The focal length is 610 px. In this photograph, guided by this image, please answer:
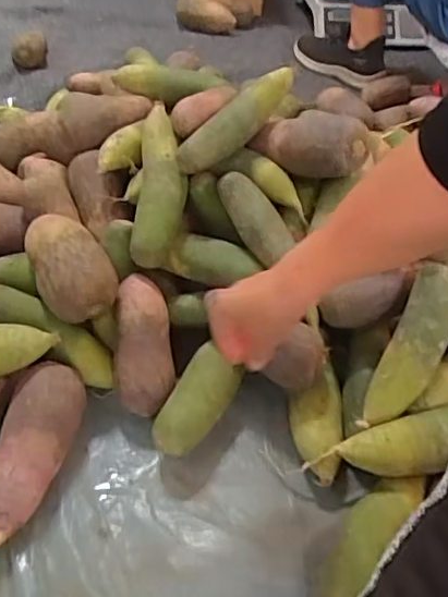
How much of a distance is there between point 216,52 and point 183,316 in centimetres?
93.7

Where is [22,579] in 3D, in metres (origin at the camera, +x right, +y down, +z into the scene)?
(-0.193, 0.267, 0.599)

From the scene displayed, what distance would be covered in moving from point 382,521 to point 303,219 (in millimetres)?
350

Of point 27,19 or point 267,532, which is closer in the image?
point 267,532

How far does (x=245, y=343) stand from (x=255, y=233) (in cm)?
22.1

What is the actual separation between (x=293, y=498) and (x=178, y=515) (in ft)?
0.409

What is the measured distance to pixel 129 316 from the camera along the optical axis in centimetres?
70.8

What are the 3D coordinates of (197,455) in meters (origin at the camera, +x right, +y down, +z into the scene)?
(-0.030, 0.176, 0.702)

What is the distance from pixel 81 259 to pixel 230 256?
0.594ft

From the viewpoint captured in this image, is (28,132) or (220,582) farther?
(28,132)

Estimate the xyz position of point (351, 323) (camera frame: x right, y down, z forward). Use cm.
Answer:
(15.1, 2.8, 73.2)

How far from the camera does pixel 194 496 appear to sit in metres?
0.668

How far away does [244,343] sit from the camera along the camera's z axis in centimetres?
54.1

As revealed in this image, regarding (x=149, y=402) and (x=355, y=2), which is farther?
(x=355, y=2)

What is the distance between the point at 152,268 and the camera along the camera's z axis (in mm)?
771

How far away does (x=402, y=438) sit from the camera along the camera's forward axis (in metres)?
0.636

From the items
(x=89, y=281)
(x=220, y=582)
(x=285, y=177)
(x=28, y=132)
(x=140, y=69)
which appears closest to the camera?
(x=220, y=582)

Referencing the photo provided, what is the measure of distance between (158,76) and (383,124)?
21.01 inches

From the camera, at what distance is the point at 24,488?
0.617 meters

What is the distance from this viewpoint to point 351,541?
0.594 metres

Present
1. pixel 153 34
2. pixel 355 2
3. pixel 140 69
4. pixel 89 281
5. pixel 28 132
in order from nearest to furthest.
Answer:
1. pixel 89 281
2. pixel 140 69
3. pixel 28 132
4. pixel 355 2
5. pixel 153 34

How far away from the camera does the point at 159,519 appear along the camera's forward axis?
651 millimetres

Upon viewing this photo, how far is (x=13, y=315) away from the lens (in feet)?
2.272
